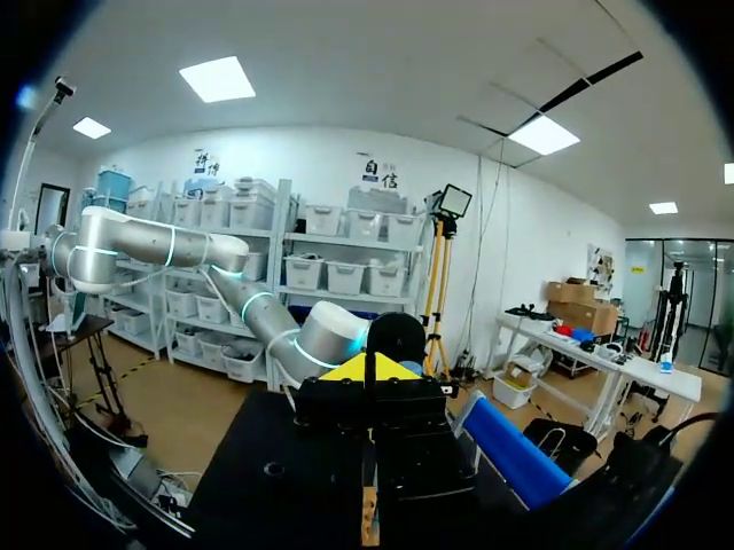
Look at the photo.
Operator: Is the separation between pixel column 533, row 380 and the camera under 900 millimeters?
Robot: nope
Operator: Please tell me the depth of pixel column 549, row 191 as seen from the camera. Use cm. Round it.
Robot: 272 centimeters
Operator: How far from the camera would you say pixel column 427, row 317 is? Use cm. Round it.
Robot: 178 centimeters
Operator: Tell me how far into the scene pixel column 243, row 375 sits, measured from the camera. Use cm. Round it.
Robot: 166 centimeters
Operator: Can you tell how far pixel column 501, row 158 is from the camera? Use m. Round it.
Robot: 2.46 meters
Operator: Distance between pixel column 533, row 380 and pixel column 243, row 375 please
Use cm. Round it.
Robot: 268 centimeters
